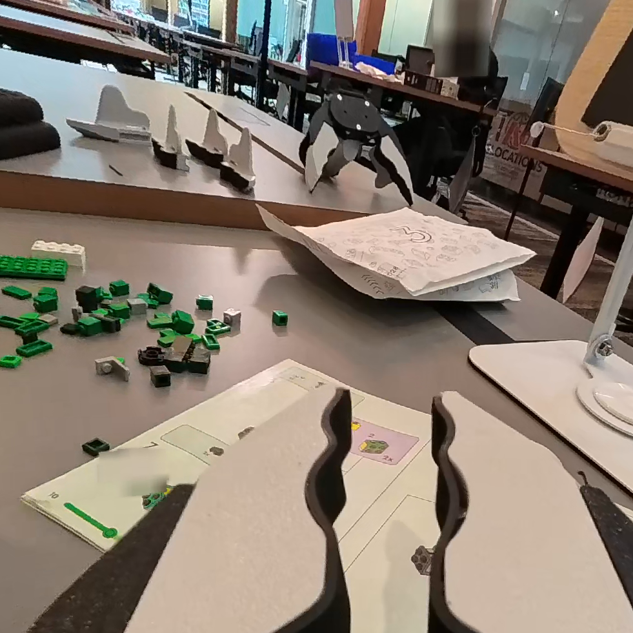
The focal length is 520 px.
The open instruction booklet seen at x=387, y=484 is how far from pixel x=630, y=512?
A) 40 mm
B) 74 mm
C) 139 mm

C

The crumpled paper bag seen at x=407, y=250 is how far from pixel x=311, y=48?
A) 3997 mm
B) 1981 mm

A

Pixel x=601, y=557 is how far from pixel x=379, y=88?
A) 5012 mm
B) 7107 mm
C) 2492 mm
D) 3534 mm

D

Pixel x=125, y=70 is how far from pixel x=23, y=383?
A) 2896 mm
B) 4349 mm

A

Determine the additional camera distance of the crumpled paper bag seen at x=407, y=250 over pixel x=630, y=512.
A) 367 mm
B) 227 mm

B

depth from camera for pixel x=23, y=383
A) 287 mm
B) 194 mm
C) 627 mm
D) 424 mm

A

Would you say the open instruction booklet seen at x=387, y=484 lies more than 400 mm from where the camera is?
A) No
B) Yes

A

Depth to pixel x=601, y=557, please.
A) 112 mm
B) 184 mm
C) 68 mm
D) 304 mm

C

